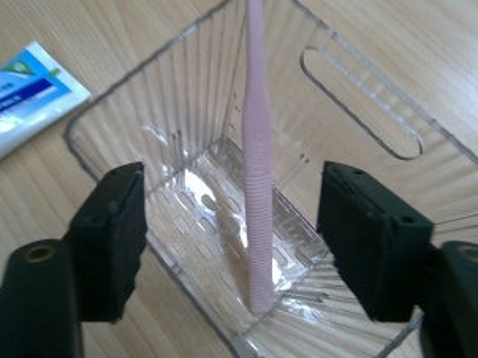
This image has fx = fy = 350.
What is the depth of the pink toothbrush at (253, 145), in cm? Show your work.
True size ≈ 1.1 cm
Opposite edges: (242, 145), (271, 145)
Apparent size = 271 - 242 = 29 px
Depth = focal length · true size / apparent size = 350 · 1.1 / 29 = 13.3 cm
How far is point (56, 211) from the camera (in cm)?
20.5
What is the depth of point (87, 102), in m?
0.23
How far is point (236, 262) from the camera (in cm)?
20.0
